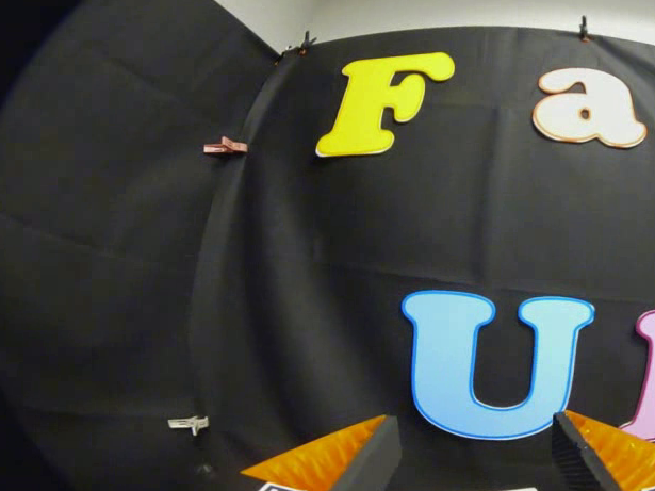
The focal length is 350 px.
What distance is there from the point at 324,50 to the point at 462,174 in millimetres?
620

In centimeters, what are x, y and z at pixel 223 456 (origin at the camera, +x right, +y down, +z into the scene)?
(-32.7, 55.5, 67.8)

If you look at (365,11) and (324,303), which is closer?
(324,303)

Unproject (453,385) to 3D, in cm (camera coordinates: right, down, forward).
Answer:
(19.2, 26.7, 49.7)

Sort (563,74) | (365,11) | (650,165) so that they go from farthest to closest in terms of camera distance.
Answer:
(365,11) → (563,74) → (650,165)

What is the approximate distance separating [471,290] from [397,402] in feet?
0.874

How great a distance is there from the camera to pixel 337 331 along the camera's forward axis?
24.58 inches

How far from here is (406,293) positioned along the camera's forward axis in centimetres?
57.1

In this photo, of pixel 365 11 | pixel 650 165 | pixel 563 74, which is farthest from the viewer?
pixel 365 11

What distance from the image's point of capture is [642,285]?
0.363 meters

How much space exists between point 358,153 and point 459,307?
40.0cm

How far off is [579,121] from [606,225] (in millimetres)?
241

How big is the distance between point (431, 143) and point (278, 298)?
0.459 m

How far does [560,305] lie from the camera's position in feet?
1.421

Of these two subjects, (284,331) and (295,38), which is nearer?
(284,331)

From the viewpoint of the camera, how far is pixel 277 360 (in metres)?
0.664

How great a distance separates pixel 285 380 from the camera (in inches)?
25.52

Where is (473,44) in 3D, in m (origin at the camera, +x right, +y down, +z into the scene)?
(0.288, -0.560, 0.637)

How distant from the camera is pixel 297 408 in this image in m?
0.627

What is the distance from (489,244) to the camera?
0.516m

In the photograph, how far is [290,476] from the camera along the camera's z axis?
0.090m

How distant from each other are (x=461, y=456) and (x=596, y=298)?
1.324 feet

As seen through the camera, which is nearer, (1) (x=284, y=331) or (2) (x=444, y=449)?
(2) (x=444, y=449)
